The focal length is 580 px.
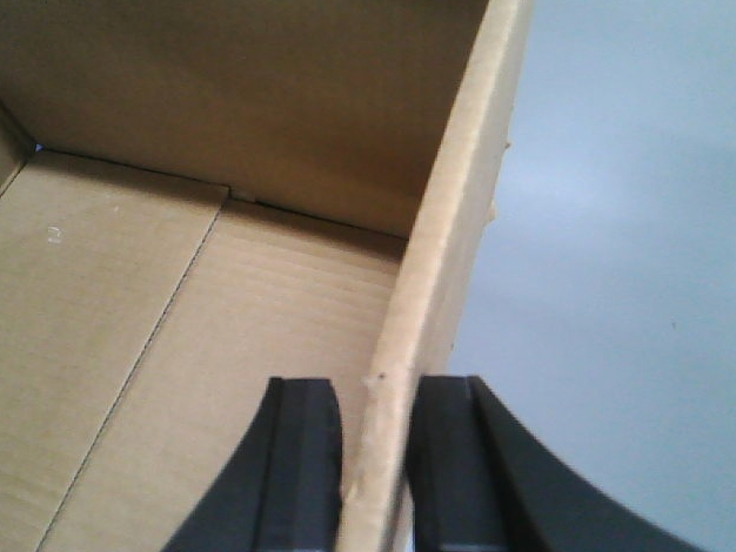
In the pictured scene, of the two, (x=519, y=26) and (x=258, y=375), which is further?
(x=258, y=375)

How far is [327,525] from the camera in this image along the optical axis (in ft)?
0.247

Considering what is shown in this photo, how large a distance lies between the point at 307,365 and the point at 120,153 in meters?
0.182

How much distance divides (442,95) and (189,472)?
206mm

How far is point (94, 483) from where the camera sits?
11.17 inches

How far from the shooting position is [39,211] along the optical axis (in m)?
0.363

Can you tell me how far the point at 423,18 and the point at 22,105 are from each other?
270 millimetres

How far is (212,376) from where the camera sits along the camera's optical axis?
0.992ft

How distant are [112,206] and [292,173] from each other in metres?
0.125

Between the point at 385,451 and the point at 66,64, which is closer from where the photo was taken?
the point at 385,451

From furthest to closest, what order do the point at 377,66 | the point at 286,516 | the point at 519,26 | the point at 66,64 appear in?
the point at 66,64, the point at 377,66, the point at 519,26, the point at 286,516

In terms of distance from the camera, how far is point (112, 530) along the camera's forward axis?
27.2 centimetres

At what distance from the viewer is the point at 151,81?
0.940 feet

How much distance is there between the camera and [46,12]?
0.870 feet

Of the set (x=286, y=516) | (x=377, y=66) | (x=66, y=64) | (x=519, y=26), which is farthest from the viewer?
(x=66, y=64)

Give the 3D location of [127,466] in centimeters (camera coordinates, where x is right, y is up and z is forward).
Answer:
(-11.6, -9.2, 28.6)

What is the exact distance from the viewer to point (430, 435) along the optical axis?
0.299ft

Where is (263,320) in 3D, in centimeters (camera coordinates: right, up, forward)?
(-5.6, -2.4, 31.6)

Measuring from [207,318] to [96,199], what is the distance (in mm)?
117

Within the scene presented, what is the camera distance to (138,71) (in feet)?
0.927

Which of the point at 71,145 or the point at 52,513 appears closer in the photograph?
the point at 52,513

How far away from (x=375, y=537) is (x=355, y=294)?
0.239 m

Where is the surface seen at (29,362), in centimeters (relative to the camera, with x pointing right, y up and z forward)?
(-18.0, -4.6, 31.4)
